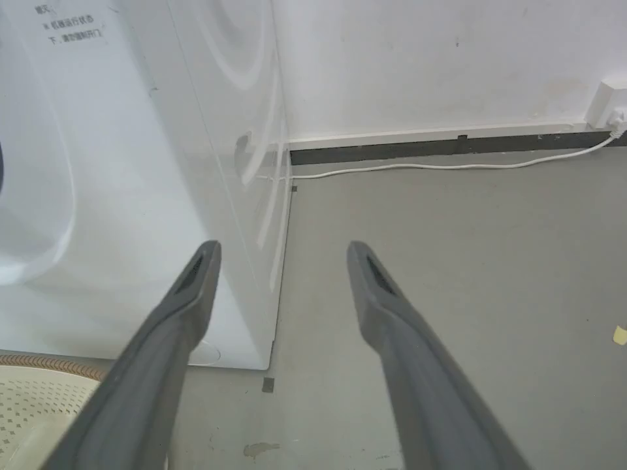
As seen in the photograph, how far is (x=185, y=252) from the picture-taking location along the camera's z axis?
25.8cm

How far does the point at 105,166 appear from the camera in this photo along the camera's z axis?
0.195m

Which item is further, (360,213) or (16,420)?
(360,213)

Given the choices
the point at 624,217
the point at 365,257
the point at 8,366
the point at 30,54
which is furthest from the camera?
the point at 624,217

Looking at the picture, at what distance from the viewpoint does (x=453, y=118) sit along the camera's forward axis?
2.424ft

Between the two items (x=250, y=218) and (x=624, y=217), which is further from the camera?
(x=624, y=217)

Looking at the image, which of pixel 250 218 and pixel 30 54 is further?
pixel 250 218

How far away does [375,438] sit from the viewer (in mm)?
414

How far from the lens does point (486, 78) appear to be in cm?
67.8

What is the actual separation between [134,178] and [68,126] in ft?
0.159

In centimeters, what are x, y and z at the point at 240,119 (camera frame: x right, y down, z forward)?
(-7.9, -12.4, 33.2)

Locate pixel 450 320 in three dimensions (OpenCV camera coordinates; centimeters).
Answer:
(21.1, 13.2, 52.2)

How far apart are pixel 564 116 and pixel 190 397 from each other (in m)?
0.929

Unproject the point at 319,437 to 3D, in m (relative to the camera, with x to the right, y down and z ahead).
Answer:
(0.006, 0.263, 0.415)

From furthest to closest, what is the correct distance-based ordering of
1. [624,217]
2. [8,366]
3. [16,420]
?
[624,217]
[16,420]
[8,366]

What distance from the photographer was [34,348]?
17.83 inches

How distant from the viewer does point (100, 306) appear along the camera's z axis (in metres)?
0.334

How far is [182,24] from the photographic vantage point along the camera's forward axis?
0.196m

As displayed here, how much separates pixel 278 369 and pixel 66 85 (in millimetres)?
438

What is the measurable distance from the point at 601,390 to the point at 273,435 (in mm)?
430

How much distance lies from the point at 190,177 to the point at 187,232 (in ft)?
0.170

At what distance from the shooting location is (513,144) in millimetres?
772

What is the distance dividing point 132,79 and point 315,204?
58.0 centimetres
